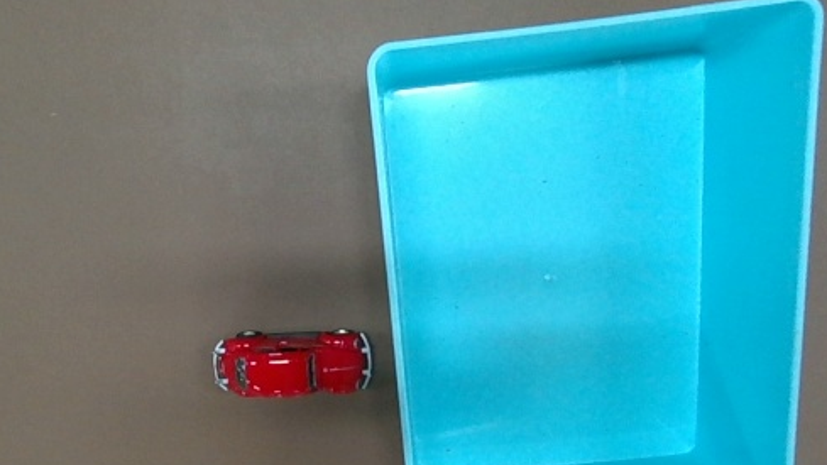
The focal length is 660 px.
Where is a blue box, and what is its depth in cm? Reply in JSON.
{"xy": [594, 183], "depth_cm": 46.0}
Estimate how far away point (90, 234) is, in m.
0.48
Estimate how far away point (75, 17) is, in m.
0.44
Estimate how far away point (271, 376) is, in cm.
45.7
